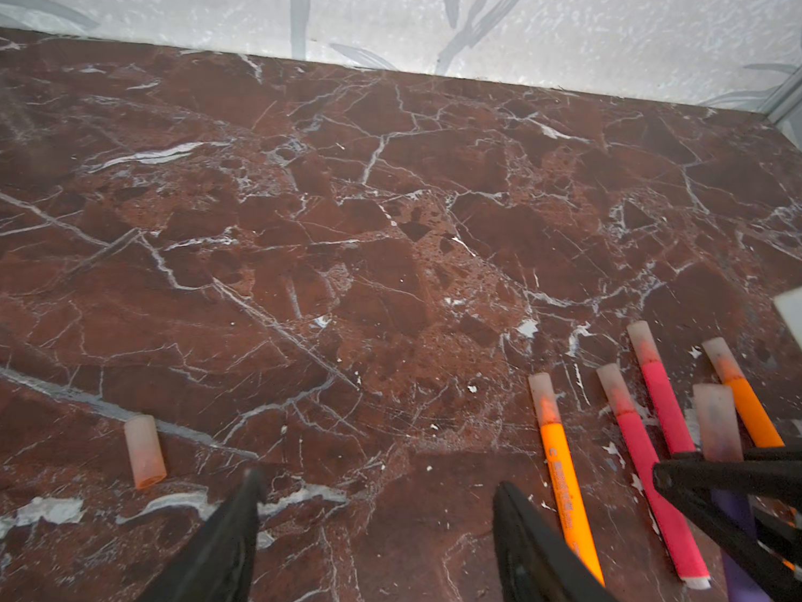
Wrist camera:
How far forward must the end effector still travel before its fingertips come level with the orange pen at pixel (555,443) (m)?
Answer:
About 0.117 metres along the axis.
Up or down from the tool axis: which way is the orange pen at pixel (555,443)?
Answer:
The gripper should go down.
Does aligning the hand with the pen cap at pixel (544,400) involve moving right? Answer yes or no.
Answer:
yes
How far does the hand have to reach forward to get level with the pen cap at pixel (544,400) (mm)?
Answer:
It's 142 millimetres.
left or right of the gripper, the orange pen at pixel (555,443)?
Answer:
I'd say right.
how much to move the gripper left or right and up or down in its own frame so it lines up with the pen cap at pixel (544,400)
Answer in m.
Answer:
It's 0.126 metres right and 0.094 metres down.
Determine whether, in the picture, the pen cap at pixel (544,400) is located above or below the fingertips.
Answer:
The pen cap at pixel (544,400) appears above the fingertips in the picture.
